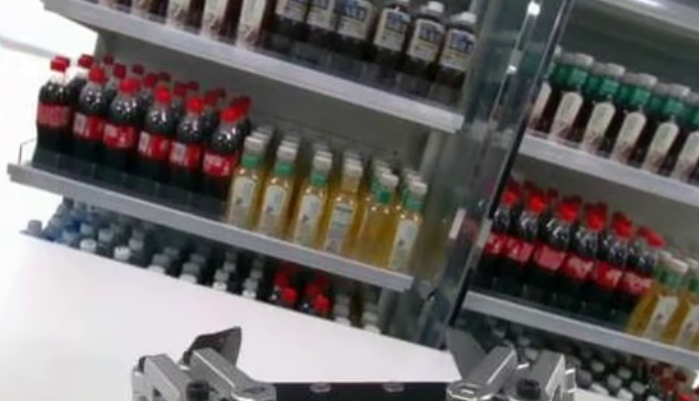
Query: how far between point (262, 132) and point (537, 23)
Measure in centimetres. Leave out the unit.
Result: 58.4
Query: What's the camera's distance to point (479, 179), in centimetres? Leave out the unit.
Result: 96.3
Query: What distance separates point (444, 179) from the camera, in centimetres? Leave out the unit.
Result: 106.2
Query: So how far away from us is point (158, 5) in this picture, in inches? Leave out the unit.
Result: 39.7
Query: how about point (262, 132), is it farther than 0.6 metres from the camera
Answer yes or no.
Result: Yes.
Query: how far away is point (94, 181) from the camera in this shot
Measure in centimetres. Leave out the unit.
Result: 101.8
